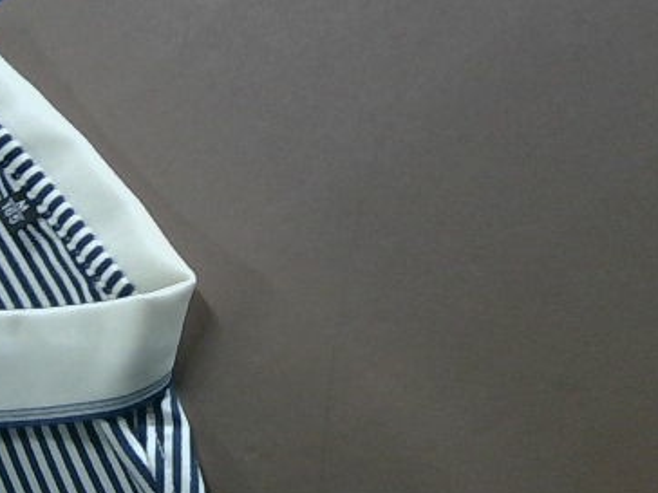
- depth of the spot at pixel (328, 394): 291 millimeters
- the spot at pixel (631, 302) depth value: 286 millimeters
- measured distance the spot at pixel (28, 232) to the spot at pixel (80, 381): 65 millimeters
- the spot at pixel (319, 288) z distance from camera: 300 millimeters
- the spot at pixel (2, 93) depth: 323 millimeters
